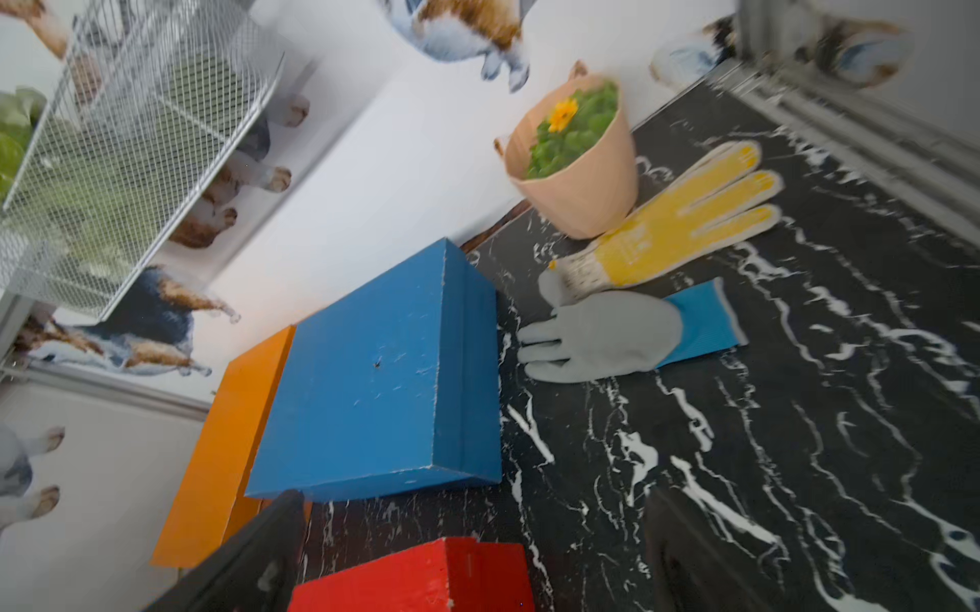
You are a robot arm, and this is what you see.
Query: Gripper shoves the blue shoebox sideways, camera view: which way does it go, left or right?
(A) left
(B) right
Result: A
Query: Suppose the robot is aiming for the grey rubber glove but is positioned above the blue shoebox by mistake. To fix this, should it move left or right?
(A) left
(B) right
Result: B
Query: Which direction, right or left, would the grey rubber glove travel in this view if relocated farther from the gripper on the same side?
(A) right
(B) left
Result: A
